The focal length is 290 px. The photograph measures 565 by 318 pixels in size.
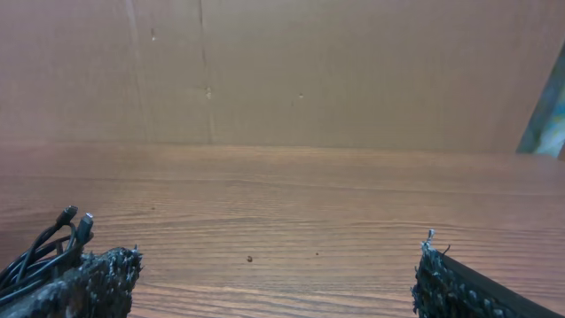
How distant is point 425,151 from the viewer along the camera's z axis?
617 millimetres

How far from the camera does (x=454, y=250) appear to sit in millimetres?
354

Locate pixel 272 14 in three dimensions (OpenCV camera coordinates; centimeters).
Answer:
(-1.8, -26.6, 52.7)

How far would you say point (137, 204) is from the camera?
43.3 cm

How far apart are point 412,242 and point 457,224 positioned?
0.084 meters

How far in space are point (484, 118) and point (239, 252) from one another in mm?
559

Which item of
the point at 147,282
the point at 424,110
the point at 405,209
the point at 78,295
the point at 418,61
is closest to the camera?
the point at 78,295

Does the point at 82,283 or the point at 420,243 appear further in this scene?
the point at 420,243

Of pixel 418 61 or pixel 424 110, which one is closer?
pixel 418 61

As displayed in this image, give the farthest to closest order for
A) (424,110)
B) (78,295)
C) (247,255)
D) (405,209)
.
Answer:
(424,110), (405,209), (247,255), (78,295)

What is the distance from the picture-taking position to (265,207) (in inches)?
16.89

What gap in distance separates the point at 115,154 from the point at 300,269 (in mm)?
471

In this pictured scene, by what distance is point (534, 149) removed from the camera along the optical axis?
2.001 feet

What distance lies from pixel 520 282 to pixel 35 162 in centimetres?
78.8

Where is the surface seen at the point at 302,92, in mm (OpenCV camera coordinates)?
(41, -135, 585)

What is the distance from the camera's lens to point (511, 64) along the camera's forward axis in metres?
0.540

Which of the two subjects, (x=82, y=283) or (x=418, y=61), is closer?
(x=82, y=283)

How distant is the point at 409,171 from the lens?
0.534m

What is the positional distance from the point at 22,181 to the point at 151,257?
1.122 feet

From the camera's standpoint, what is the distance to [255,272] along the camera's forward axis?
1.051 feet

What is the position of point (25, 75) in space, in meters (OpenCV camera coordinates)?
(-0.546, -0.177, 0.599)

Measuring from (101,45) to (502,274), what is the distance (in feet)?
2.442

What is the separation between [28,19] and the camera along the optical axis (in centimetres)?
55.1
